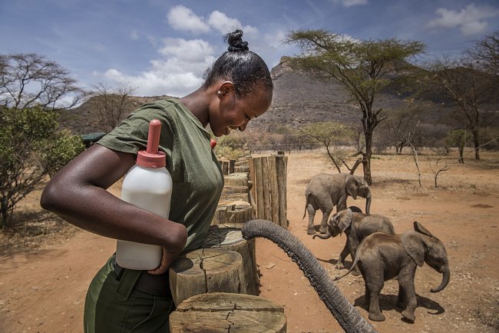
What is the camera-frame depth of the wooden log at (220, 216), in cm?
250.8
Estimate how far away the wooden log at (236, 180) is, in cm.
416.0
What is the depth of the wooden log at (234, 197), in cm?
321.5
